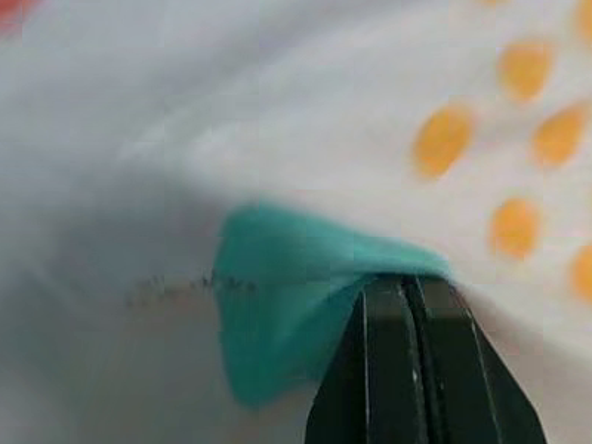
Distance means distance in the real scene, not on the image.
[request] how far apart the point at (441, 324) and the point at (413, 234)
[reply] 3.1 cm
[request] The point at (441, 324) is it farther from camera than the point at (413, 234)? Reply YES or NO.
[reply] NO
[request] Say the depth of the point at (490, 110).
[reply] 11.7 cm
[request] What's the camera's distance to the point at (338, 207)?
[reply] 10.4 cm
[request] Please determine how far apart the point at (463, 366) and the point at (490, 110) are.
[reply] 6.2 cm
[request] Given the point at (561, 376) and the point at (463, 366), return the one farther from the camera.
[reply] the point at (561, 376)
